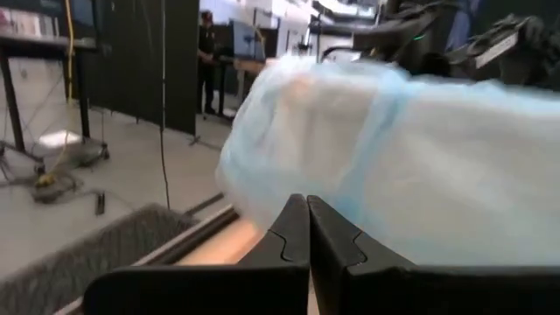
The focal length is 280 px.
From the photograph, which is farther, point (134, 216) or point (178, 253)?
point (134, 216)

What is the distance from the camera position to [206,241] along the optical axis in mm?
468

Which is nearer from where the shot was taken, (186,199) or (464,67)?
(464,67)

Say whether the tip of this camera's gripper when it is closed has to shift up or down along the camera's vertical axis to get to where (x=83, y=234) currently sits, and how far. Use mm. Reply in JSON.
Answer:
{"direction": "down", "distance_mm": 405}

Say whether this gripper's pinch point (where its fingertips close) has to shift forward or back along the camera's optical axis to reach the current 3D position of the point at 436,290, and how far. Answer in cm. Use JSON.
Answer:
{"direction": "back", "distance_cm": 7.4}

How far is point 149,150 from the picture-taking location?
3.08 m

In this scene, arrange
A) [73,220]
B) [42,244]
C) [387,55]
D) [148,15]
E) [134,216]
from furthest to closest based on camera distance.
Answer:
1. [148,15]
2. [73,220]
3. [42,244]
4. [134,216]
5. [387,55]

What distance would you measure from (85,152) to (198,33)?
1.66 m

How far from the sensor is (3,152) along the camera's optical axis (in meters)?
2.33

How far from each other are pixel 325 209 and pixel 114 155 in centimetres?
319.8

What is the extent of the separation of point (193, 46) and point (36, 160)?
182.7cm

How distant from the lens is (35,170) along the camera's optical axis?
84.97 inches

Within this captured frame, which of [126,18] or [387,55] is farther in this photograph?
[126,18]

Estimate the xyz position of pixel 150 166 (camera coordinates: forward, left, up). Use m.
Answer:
(2.677, 1.247, -0.057)

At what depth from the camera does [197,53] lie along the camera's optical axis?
3.13 m

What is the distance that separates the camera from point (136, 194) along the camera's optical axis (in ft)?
7.01

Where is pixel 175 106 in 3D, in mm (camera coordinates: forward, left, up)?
(3417, 1293, 657)

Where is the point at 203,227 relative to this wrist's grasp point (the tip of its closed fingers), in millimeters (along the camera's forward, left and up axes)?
(372, 144, -94)

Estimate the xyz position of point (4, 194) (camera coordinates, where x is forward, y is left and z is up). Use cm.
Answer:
(189.1, 187.2, -23.0)

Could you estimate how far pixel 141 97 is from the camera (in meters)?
3.55

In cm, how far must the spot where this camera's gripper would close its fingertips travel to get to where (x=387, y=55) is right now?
19.5

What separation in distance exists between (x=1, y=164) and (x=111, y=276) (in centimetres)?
301.6

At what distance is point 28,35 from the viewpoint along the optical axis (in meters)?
2.02

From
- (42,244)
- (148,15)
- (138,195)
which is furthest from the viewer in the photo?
(148,15)

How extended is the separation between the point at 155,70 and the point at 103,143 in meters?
1.14

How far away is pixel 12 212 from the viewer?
1720 mm

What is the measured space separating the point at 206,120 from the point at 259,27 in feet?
5.21
